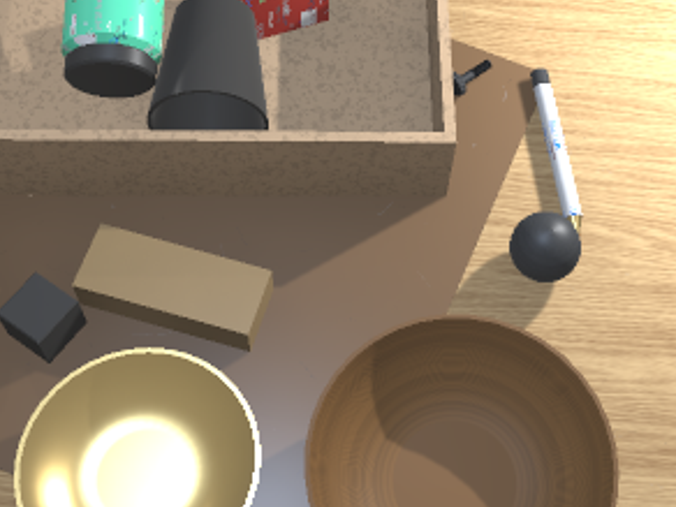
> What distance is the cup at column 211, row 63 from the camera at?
79.4 centimeters
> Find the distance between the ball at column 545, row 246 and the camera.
77.9 centimeters
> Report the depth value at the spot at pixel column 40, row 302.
76.7 centimeters
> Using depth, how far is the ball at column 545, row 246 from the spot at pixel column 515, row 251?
2.4 centimeters
